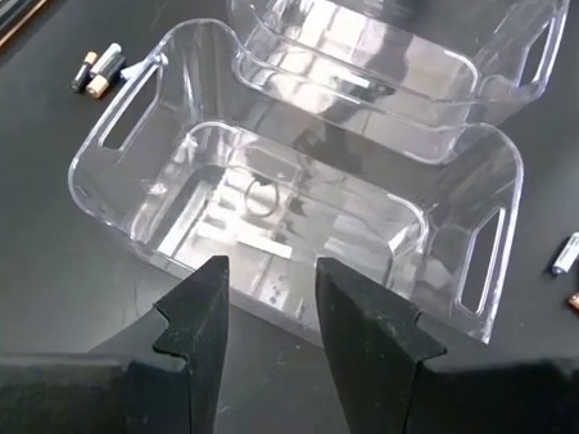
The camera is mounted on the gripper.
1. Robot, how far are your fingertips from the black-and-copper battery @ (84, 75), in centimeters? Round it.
About 36cm
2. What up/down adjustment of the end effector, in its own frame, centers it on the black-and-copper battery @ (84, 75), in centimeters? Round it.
4cm up
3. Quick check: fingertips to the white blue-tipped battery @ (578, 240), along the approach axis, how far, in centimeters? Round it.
About 22cm
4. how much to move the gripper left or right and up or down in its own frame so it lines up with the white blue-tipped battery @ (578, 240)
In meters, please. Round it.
0.28m right, then 0.09m down
